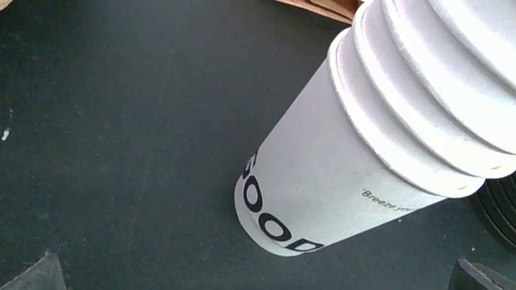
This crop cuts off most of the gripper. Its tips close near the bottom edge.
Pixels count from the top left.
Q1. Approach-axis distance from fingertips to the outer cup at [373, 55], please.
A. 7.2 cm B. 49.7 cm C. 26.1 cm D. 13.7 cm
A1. A

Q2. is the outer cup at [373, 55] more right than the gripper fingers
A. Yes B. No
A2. A

